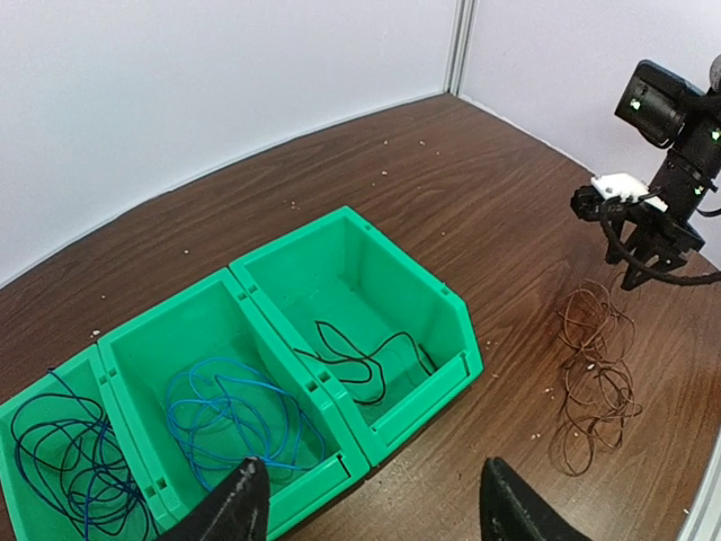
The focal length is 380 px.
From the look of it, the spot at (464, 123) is 25.2 inches from the camera.
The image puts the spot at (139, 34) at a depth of 13.1 inches.
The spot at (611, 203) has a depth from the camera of 11.5 inches.
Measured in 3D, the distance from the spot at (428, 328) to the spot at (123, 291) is 12.8 inches.
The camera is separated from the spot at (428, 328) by 12.4 inches.
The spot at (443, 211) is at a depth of 18.4 inches.
